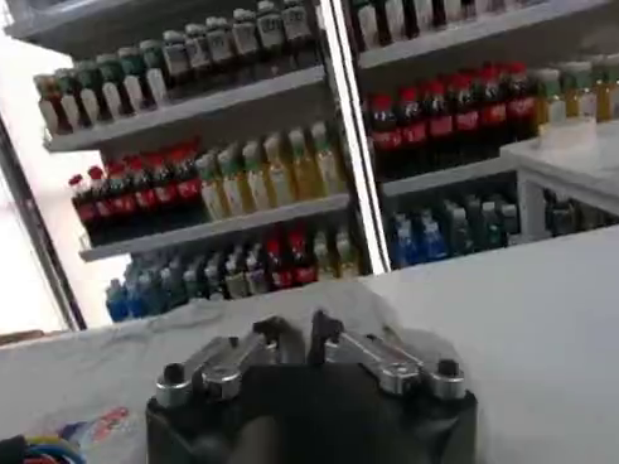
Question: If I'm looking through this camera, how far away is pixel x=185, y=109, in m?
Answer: 1.18

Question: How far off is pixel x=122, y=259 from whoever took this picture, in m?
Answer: 2.03

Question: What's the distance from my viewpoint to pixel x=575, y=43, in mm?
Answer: 1392

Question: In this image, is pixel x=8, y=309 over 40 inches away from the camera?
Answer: Yes

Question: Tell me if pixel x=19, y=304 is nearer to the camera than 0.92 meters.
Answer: No

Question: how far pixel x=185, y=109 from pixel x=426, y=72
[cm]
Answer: 79

